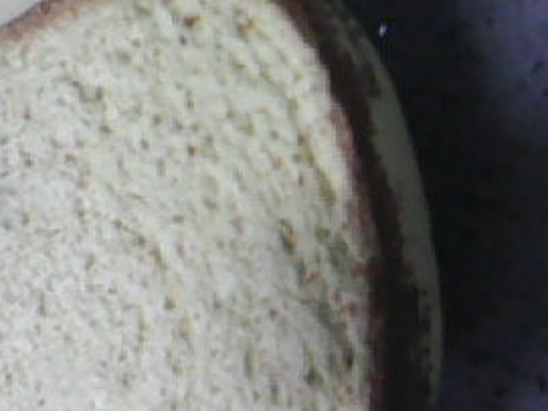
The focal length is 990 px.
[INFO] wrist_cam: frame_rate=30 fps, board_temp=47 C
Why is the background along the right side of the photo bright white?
It is dark, not bright white.
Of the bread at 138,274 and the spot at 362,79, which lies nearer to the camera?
spot at 362,79
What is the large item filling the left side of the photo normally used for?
It is normally eaten, for example as toast or in a sandwich.
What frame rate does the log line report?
30 fps
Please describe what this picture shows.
The picture shows a blurry close-up of a slice of bread with a porous, pale interior and a brown crust.
